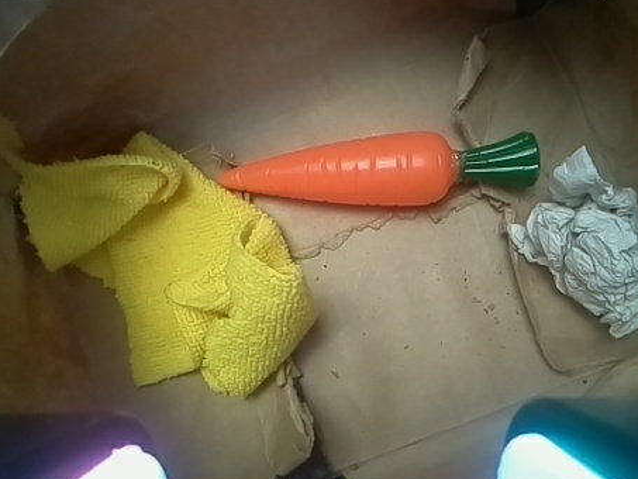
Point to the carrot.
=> [359, 169]
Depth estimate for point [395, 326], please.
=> 19.2 centimetres
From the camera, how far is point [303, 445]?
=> 17.8 centimetres
